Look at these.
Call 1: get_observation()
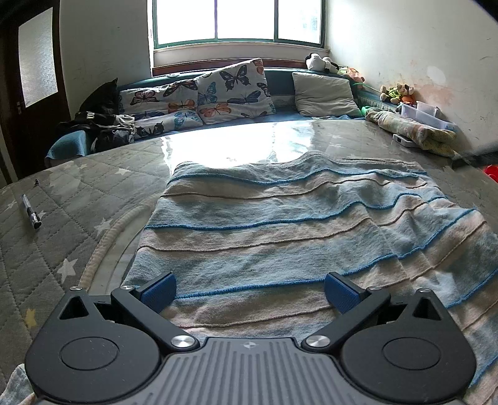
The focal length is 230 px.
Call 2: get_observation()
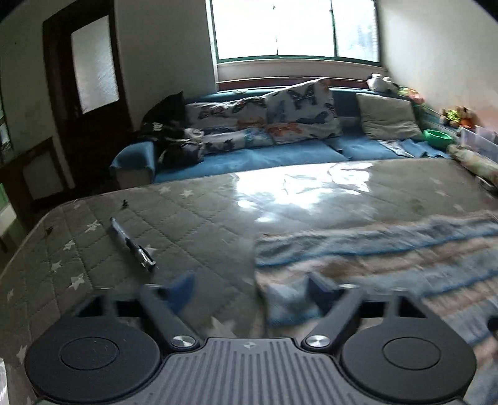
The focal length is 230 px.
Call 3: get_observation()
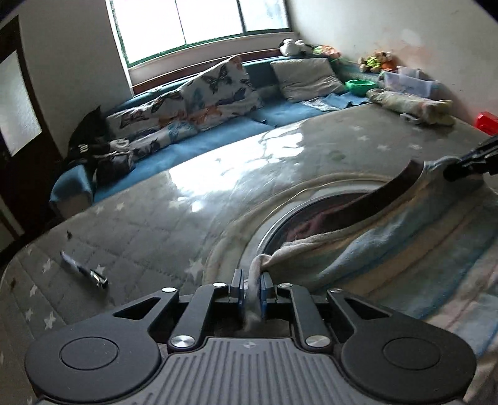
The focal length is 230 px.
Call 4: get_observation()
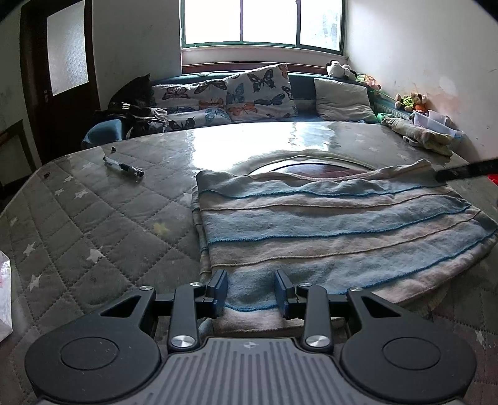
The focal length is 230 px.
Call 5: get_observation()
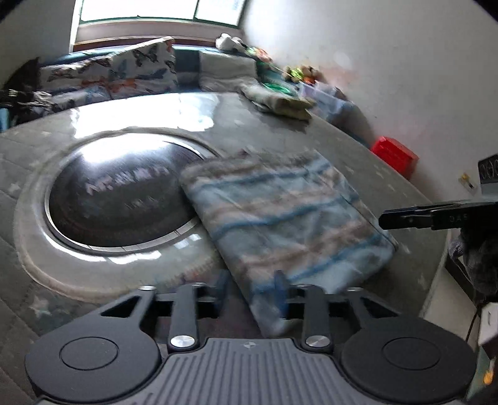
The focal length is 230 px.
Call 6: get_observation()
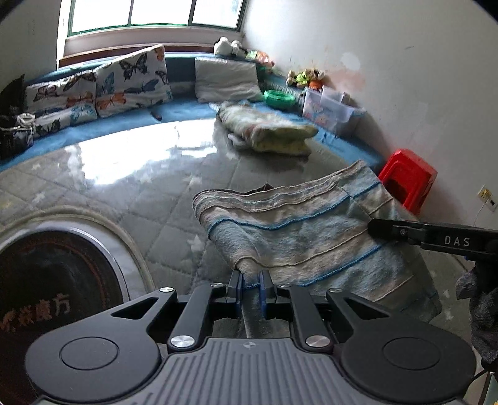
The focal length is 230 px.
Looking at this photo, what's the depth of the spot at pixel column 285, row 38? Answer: 73.8 in
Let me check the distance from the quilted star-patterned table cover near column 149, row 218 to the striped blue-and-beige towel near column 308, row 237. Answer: 7.2 in
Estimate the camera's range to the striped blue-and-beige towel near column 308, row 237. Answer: 8.1 in
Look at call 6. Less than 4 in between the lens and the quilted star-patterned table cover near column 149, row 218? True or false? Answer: false
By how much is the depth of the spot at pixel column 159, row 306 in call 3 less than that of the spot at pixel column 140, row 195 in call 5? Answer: 6.8 in
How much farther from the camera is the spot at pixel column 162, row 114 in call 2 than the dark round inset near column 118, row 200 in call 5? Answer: 53.2 in
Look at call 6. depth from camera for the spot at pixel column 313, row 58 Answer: 68.4 in
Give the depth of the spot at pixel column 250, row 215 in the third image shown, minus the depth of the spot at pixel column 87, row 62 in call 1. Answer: -37.7 in
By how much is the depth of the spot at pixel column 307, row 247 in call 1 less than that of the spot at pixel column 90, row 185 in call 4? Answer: 5.4 in
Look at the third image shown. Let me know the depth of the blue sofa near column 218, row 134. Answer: 56.0 in
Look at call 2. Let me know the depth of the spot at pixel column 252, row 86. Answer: 78.7 in
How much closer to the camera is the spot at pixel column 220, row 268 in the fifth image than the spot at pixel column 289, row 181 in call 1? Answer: 2.4 in
